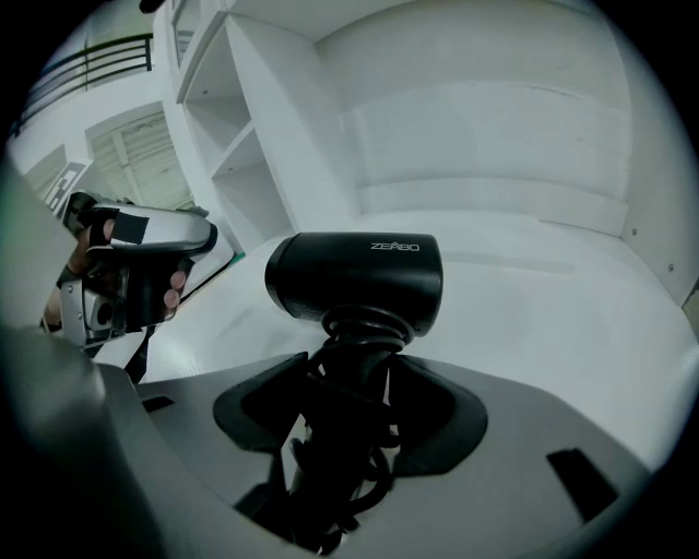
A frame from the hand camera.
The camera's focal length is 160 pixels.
Input: Along the viewing direction, how far away is the surface at <284, 174> in inches? Reply in plain English.
Output: Roughly 8.9 inches from the viewpoint.
Input: Along the viewing direction, how far away is the surface at <248, 369> in inches? Reply in plain English.
Output: Roughly 3.0 inches from the viewpoint.
Input: Along the viewing direction, how far away is the surface at <323, 226> in inches? Reply in plain English.
Output: Roughly 12.5 inches from the viewpoint.
Input: Along the viewing direction, how far away is the surface at <488, 204> in inches? Reply in plain English.
Output: Roughly 10.4 inches from the viewpoint.
Input: Along the viewing direction, how far away is the surface at <228, 149> in inches? Reply in plain English.
Output: Roughly 8.7 inches from the viewpoint.
Input: Along the viewing direction, how far away is the surface at <371, 276> in inches? Reply in plain English.
Output: Roughly 3.7 inches from the viewpoint.
Input: From where this photo was taken, how far away is the surface at <384, 225> in inches? Reply in plain English.
Output: Close to 12.9 inches.
